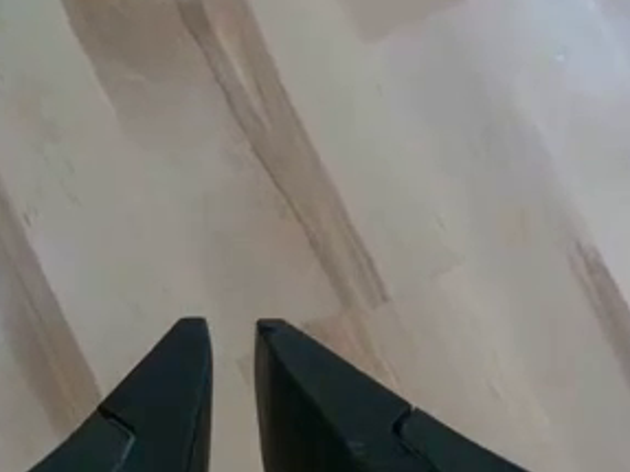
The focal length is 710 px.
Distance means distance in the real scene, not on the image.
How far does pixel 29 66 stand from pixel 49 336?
9.1cm

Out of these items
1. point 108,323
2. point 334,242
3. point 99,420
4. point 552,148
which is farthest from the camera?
point 552,148

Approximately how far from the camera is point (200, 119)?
24.2 centimetres

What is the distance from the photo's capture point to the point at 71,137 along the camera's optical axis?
0.23 meters

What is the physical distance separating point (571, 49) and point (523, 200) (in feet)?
0.19

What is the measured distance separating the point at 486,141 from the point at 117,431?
0.22 meters

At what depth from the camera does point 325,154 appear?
251mm

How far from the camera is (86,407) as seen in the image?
22.2 cm

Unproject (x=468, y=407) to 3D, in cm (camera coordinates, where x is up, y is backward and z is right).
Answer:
(-5.7, -25.4, 5.0)

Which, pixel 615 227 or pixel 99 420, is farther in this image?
pixel 615 227

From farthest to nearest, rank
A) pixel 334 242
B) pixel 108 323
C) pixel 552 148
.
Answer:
pixel 552 148 → pixel 334 242 → pixel 108 323

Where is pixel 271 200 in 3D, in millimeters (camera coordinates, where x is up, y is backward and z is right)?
(12, -245, -15)

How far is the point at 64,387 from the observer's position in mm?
221

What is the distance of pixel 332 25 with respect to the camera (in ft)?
0.84

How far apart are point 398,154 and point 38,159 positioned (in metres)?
0.12

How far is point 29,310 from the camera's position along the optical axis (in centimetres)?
22.0

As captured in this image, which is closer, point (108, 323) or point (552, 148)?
point (108, 323)

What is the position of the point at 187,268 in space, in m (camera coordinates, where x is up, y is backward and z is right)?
(-0.011, -0.235, -0.042)

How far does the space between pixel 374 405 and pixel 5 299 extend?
174mm

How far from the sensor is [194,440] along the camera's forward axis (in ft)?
0.23

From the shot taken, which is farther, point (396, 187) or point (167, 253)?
point (396, 187)

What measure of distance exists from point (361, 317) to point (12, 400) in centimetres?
11.8

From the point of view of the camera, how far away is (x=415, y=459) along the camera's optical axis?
0.227 ft
